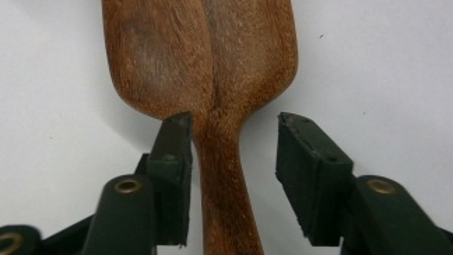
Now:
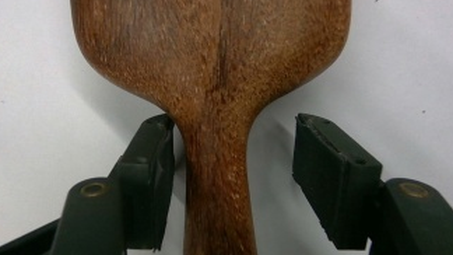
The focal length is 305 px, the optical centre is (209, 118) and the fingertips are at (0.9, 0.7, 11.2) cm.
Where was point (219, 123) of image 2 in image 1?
[218, 131]
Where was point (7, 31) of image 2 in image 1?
[50, 84]
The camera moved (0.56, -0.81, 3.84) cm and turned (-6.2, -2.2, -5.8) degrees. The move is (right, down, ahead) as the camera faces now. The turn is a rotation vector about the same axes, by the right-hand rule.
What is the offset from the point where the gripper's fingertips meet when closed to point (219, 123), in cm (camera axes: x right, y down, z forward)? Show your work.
Same point in image 1: (218, 131)
Lens distortion: small
Without the rotation = (218, 131) rotated by (6.2, 2.2, 5.8) degrees = (230, 99)
Disparity in y = 99 - 123 = -24 px
Pixels from centre = 99 - 118 = -19 px
Depth = (focal length * move down - pixels from centre * move ahead) / disparity = (305 * (-0.81) - (-19) * 3.84) / (-24) = (-247.05 - (-72.96)) / (-24) = -174.09 / (-24) = 7.3 cm
Right of the camera = (x - centre x) * depth / focal length = (219 - 209) * 7.3 / 305 = 0.2 cm
Down from the camera = (y - centre y) * depth / focal length = (123 - 118) * 7.3 / 305 = 0.1 cm
Offset = (right, down, depth) - fingertips = (0.2, 0.1, 7.3) - (0.9, 0.7, 11.2) = (-0.7, -0.6, -3.9) cm
Between the fingers? maybe
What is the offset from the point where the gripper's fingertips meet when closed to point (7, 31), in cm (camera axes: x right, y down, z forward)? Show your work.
Same point in image 1: (50, 84)
Lens distortion: small
Without the rotation = (50, 84) rotated by (6.2, 2.2, 5.8) degrees = (67, 36)
Disparity in x = 67 - 7 = 60 px
Pixels from centre = 67 - 209 = -142 px
Depth = (focal length * move right - pixels from centre * move ahead) / disparity = (305 * 0.56 - (-142) * 3.84) / 60 = (170.8 - (-545.28)) / 60 = 716.08 / 60 = 11.9 cm
Right of the camera = (x - centre x) * depth / focal length = (7 - 209) * 11.9 / 305 = -7.9 cm
Down from the camera = (y - centre y) * depth / focal length = (31 - 118) * 11.9 / 305 = -3.4 cm
Offset = (right, down, depth) - fingertips = (-7.9, -3.4, 11.9) - (0.9, 0.7, 11.2) = (-8.8, -4.1, 0.7) cm
Between the fingers? no
